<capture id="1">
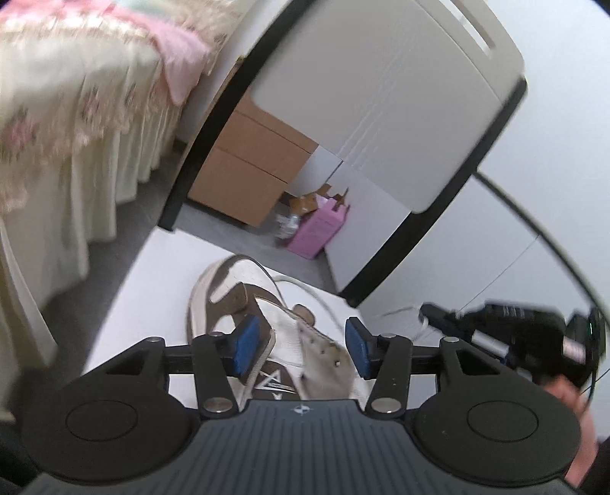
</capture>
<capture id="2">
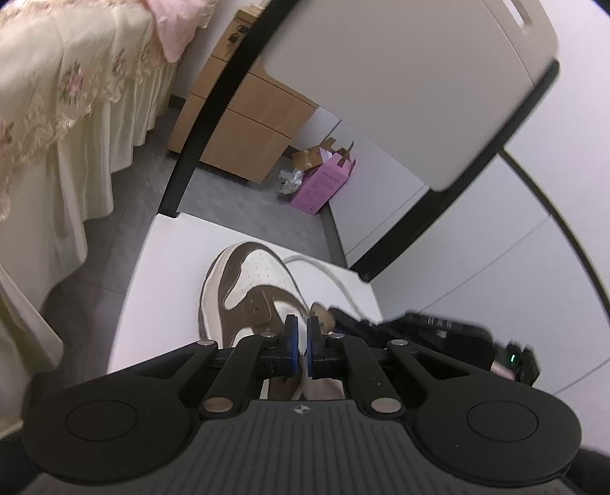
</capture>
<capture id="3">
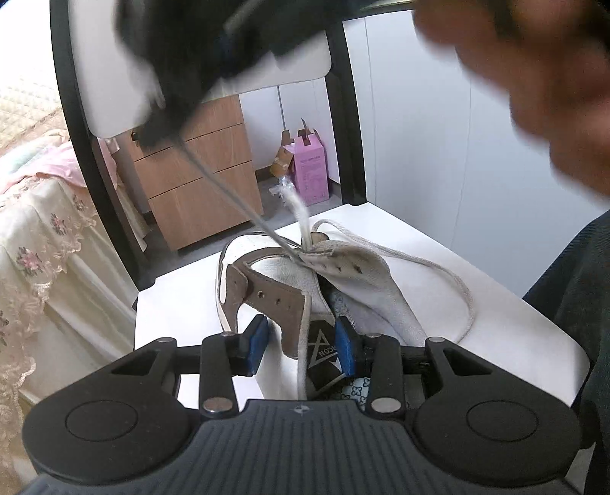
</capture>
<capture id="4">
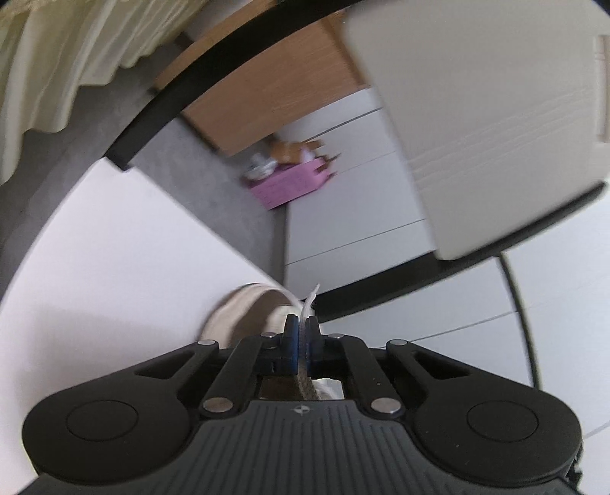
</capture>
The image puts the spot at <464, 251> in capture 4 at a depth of 308 mm.
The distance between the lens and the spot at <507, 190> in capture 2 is 576 mm.
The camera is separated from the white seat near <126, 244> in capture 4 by 168 mm.
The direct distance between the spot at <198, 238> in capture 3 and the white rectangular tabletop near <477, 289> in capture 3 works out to 981 mm.
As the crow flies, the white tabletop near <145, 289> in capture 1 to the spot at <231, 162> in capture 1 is 790 mm.
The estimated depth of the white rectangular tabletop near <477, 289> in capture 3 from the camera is 238 mm.
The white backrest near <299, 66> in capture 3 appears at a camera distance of 286 mm.
